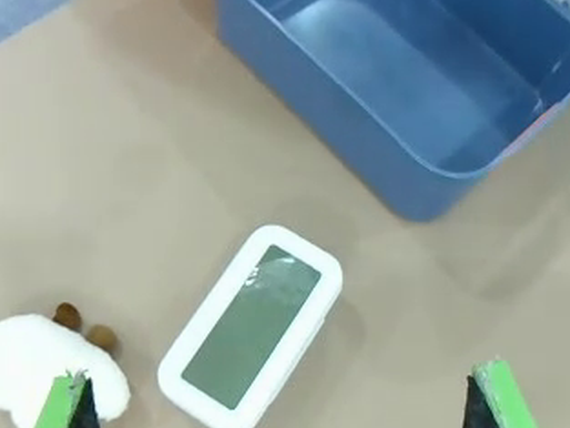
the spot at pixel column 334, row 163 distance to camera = 0.520 m.
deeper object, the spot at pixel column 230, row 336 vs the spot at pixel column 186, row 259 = The spot at pixel column 186, row 259.
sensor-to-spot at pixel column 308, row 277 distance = 0.432 m.
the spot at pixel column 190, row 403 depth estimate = 0.393 m.
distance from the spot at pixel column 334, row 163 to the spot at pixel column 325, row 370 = 0.164 m.
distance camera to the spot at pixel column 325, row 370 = 0.454 m.
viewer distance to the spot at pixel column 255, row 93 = 0.541 m.
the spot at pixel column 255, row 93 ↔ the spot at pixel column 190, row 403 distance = 0.264 m.
